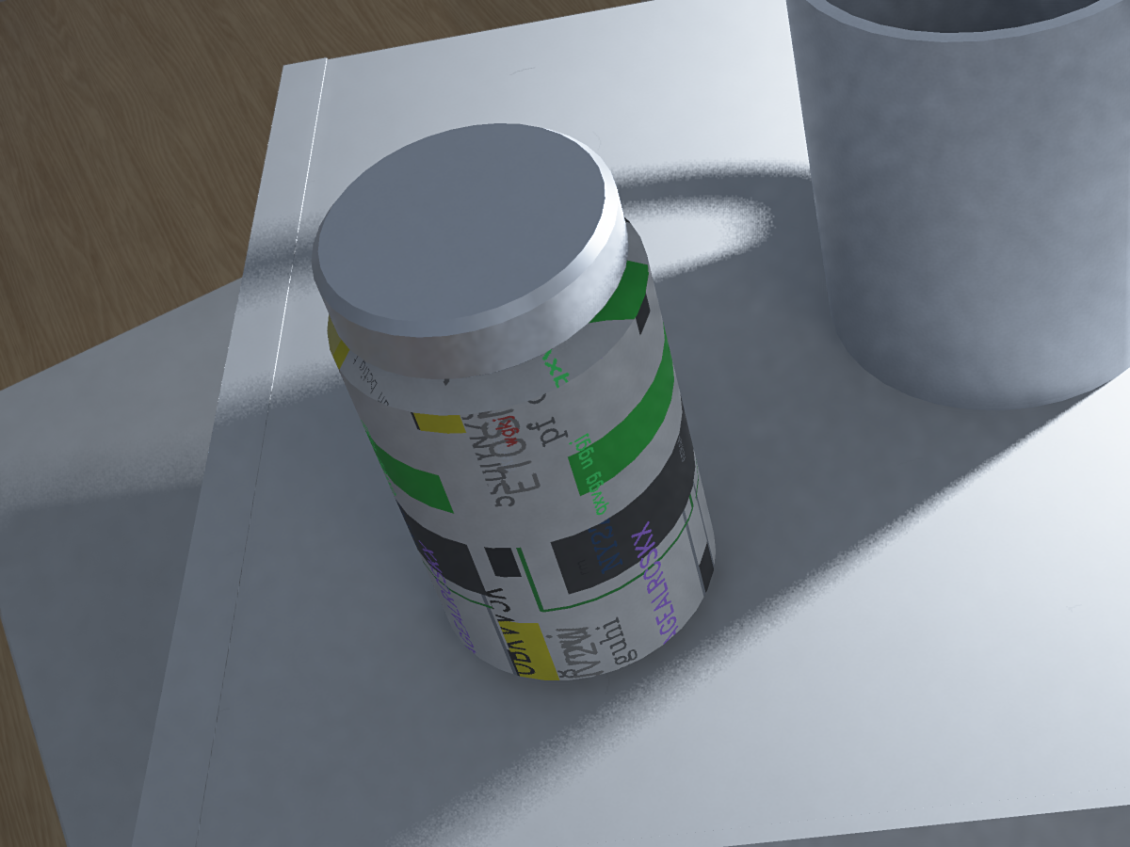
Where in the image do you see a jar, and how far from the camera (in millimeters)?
(520, 395), 321 millimeters

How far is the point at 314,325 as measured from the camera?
49.4cm

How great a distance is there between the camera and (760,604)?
15.54 inches

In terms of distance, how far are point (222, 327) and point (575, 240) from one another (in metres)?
0.94

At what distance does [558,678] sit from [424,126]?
0.23 meters

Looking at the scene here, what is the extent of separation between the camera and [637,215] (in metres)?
0.50

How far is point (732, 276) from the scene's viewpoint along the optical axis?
470 mm

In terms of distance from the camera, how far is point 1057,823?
1.144ft

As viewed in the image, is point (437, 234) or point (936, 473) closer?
point (437, 234)

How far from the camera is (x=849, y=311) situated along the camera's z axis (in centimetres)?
42.7

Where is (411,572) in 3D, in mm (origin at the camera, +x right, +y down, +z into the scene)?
(-37, 36, 423)

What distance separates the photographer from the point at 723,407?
0.44m

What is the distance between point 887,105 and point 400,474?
0.13 m

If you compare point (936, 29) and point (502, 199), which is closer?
point (502, 199)

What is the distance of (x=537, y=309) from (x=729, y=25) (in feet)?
0.87

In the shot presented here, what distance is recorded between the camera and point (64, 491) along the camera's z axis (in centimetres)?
115.0

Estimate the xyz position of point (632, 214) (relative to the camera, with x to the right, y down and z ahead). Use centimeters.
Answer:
(1.9, -6.0, 49.7)

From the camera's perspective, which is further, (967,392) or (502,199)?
(967,392)
